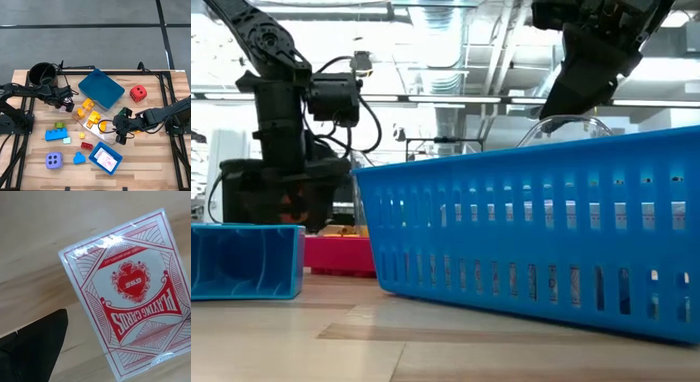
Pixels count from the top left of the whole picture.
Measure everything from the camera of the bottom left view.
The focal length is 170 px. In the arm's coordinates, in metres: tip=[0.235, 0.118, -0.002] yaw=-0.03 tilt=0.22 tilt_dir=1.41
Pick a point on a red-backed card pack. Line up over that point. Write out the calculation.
Red-backed card pack: at (130, 291)
Spot straight below the gripper: (130, 312)
Error right in the picture ≈ 0.001 m
Error up in the picture ≈ 0.015 m
Picture right, in the arm's axes = (cos(yaw), sin(yaw)) = (cos(-0.03), sin(-0.03)) = (1.000, -0.030)
Picture up, in the arm's axes = (-sin(yaw), cos(yaw)) = (0.030, 1.000)
Move = error right * picture right + error up * picture up = 0.001 * (1.000, -0.030) + 0.015 * (0.030, 1.000) = (0.001, 0.015) m
Goal = tip + move = (0.235, 0.118) + (0.001, 0.015) = (0.236, 0.133) m
Distance to move = sqrt(0.001^2 + 0.015^2) = 0.015 m
Lined up before the move (within 0.02 m)? 0.015 < 0.02, so yes
